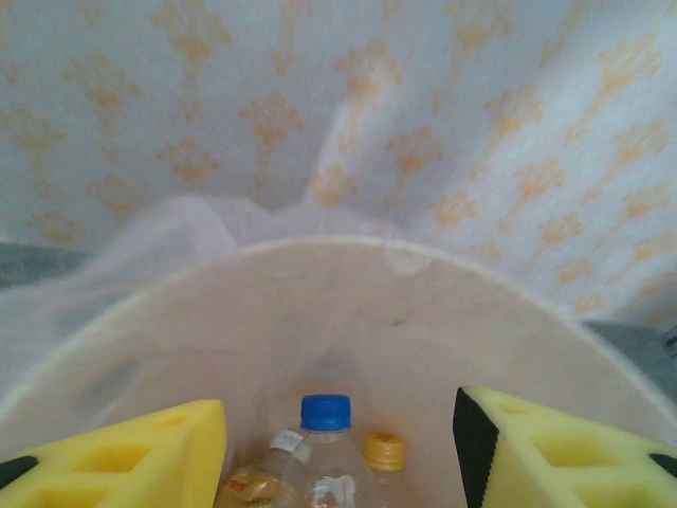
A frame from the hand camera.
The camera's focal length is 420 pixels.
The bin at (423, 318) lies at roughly 0.218 meters from the camera.
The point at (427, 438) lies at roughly 0.275 meters from the camera.
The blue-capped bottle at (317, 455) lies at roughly 0.242 meters from the camera.
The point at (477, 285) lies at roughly 0.199 meters from the camera.
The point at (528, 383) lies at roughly 0.212 meters from the camera.
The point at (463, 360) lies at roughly 0.229 meters from the camera.
